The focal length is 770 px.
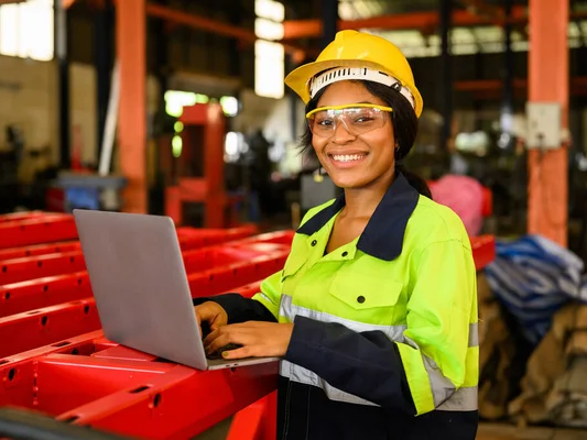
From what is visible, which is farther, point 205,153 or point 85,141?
point 85,141

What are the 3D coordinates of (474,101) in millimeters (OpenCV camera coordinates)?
(6431, -4217, 27505)

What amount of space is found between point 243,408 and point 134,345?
13.2 inches

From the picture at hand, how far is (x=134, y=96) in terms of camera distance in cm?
871

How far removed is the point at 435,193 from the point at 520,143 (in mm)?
1849

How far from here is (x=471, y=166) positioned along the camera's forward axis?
13.2 meters

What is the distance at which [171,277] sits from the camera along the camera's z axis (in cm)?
149

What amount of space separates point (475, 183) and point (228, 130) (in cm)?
584

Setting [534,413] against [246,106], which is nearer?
[534,413]

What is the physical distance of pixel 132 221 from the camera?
1517 millimetres

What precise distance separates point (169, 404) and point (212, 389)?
0.15m

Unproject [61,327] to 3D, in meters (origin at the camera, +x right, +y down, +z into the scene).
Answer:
(-0.69, 0.32, 2.28)

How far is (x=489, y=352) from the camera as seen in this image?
468 centimetres

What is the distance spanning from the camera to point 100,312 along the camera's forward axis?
185cm

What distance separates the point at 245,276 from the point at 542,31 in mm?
4918

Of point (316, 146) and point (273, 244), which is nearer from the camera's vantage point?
point (316, 146)

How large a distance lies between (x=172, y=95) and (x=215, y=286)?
1788cm

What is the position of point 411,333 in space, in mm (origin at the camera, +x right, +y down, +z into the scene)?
(227, 220, 1487)

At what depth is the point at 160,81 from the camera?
64.7 ft

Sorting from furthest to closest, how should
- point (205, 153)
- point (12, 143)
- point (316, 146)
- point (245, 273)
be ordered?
point (12, 143), point (205, 153), point (245, 273), point (316, 146)

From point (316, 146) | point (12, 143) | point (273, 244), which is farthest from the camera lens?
point (12, 143)

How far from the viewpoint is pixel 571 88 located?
2534 centimetres

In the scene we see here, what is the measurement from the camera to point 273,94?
25.1 metres
